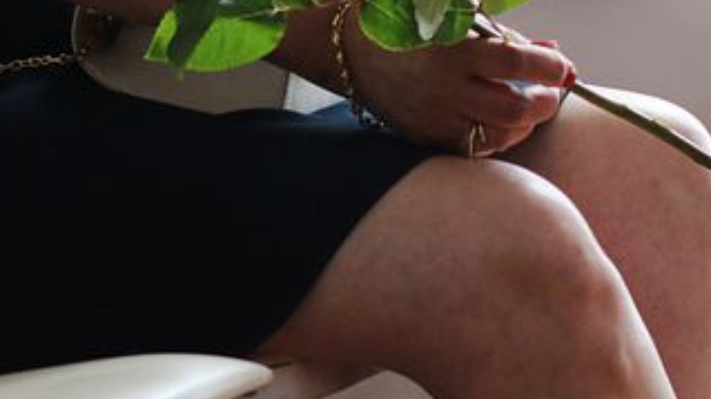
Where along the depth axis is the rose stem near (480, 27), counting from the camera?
150 cm
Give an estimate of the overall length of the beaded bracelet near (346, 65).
6 cm
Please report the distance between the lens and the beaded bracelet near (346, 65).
156 cm
